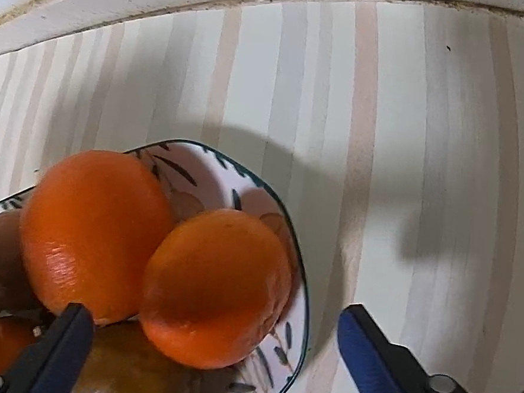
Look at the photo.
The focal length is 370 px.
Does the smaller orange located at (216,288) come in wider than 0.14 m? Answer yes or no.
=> no
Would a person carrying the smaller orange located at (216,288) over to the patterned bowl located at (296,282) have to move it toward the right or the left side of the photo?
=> right
